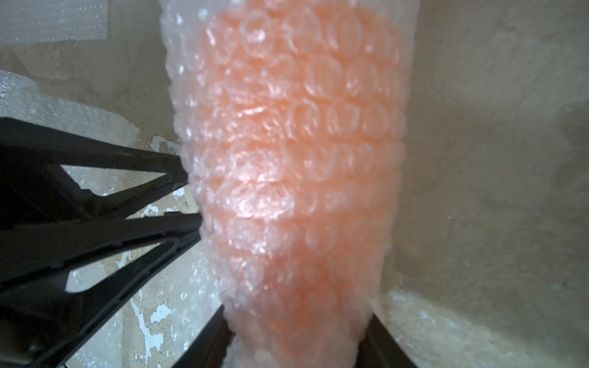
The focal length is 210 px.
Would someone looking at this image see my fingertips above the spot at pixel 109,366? yes
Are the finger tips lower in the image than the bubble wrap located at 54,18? yes
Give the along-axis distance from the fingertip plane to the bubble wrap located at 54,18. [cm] 25.7 cm
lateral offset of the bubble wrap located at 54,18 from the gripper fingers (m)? left: 0.306 m
